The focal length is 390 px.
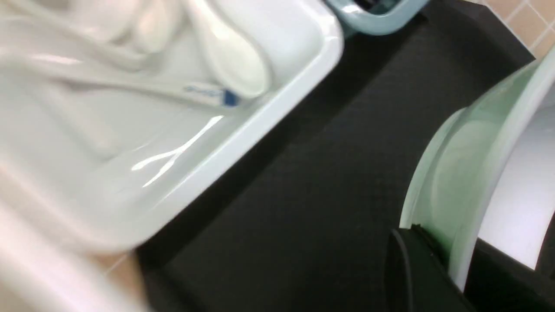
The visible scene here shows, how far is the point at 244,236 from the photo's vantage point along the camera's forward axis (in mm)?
325

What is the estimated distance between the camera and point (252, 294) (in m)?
0.317

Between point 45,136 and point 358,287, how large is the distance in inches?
10.84

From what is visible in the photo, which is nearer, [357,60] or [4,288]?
[4,288]

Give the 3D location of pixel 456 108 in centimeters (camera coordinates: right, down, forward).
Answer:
(17.8, -5.3, 39.4)

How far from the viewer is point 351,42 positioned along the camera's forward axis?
380 mm

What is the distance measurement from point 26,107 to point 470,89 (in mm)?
397

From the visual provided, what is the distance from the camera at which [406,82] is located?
38.7cm

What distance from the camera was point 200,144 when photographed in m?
0.328

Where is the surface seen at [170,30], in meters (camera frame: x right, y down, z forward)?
(-0.091, -0.109, 0.328)

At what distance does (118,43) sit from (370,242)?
27.0 centimetres

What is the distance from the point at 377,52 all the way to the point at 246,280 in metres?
0.247

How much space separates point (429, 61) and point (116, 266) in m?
0.343

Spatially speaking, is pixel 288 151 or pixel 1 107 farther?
pixel 288 151

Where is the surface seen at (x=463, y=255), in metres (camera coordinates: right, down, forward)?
(0.046, 0.024, 0.099)

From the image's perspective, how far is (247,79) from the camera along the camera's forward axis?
322 mm

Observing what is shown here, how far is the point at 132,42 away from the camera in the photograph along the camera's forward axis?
32.0 cm

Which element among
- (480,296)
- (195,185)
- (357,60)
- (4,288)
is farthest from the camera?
(357,60)

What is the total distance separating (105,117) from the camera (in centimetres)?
31.4

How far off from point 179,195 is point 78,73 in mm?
156

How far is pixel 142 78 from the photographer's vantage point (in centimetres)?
32.4

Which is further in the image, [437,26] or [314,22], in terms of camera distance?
[437,26]

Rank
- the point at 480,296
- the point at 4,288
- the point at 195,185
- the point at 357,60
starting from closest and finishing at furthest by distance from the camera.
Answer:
the point at 480,296
the point at 195,185
the point at 4,288
the point at 357,60
